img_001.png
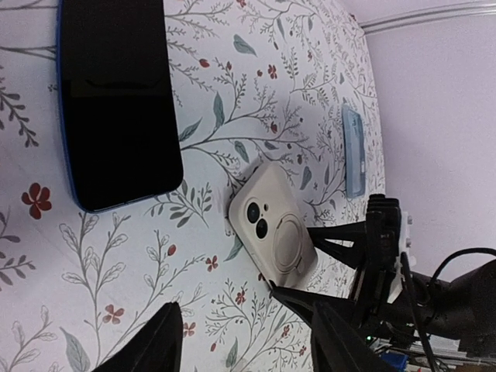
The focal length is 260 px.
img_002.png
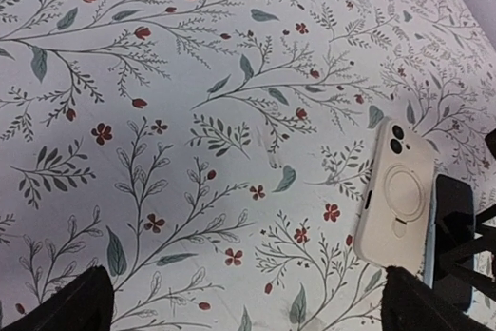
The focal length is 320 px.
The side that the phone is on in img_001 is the left.
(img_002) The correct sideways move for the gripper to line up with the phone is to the right.
